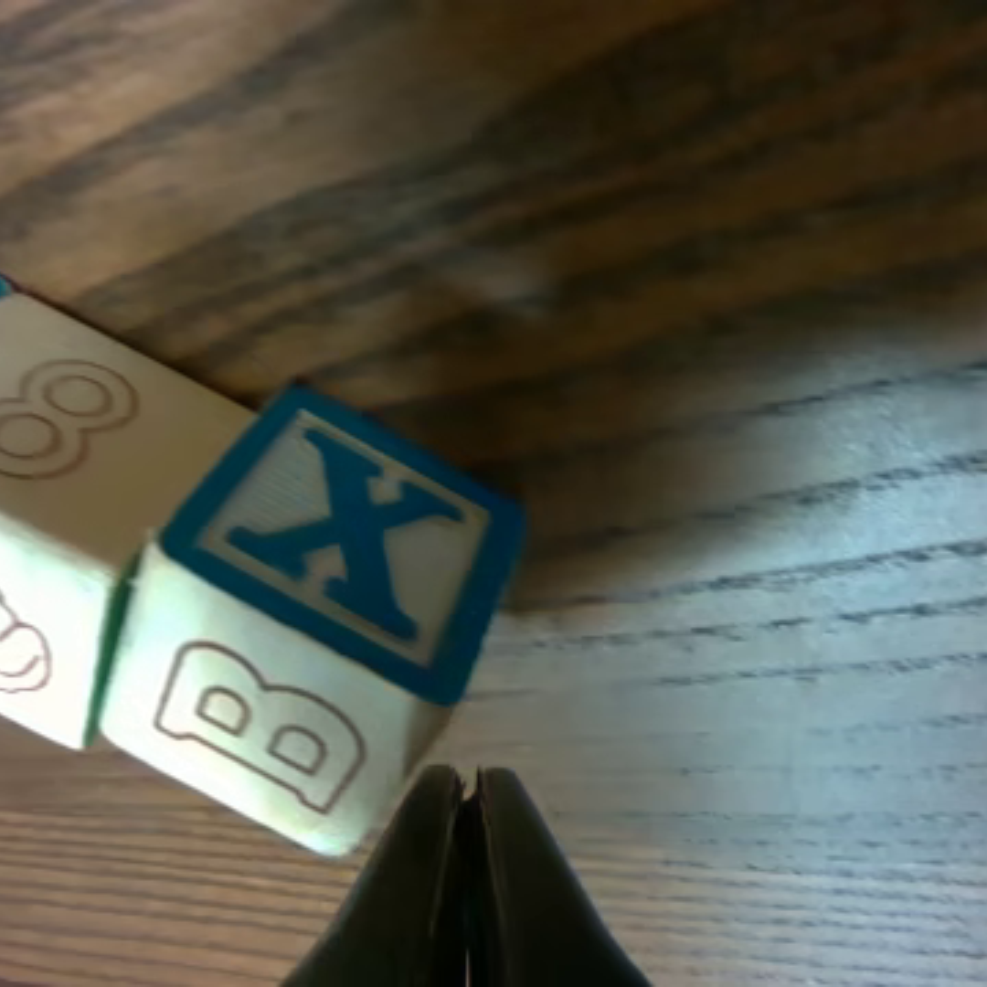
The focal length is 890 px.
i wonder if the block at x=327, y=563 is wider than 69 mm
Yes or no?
No.
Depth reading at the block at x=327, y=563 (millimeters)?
81 mm.
